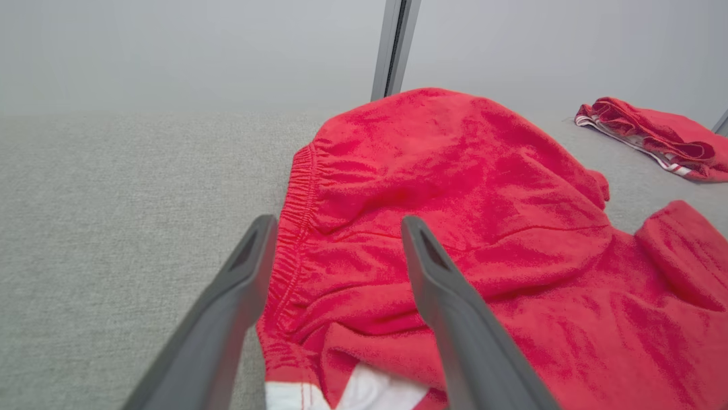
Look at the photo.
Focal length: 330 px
1. Depth to pixel 38,226, please. (Unit: centimetres) Round it. Just the number.
20
2. Depth to pixel 190,124, please. (Unit: centimetres) Round it. Just the number.
34
3. Depth to pixel 634,253, please. (Unit: centimetres) Round it. Just the number.
21
4. Depth to pixel 451,231, please. (Unit: centimetres) Round it. Just the number.
21
5. Depth to pixel 170,128, please. (Unit: centimetres) Round it. Just the number.
33
6. Depth to pixel 242,123, please. (Unit: centimetres) Round it. Just the number.
36
7. Estimate the camera's range to pixel 375,266. (Unit: centimetres) Round it. Just the number.
18
8. Determine the distance from pixel 38,226 to pixel 375,266. (Unit: centimetres) Round it. Just the number.
22
